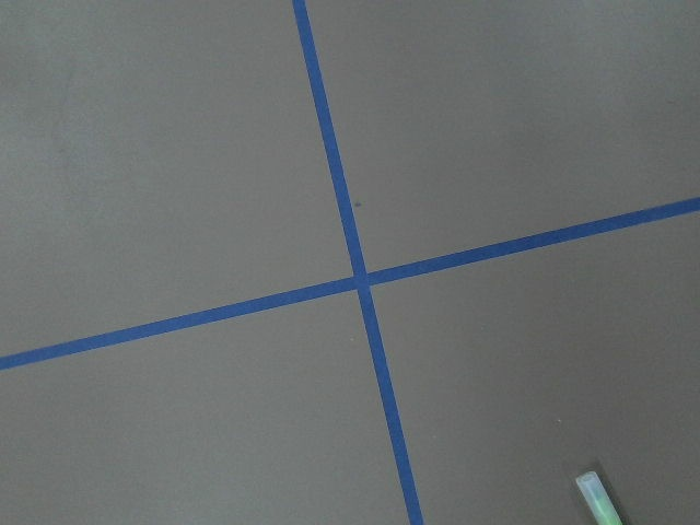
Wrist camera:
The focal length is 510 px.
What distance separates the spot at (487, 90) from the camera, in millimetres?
It's 398 millimetres away.
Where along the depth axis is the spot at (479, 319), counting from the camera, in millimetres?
The spot at (479, 319) sits about 390 millimetres away.
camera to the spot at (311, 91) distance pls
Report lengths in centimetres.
Somewhere near 40.7 centimetres.
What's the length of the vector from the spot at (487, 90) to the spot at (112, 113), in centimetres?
About 30.4 centimetres, straight-line.
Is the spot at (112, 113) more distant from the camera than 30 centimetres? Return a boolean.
true
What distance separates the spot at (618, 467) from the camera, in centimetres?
It's 37.9 centimetres away.
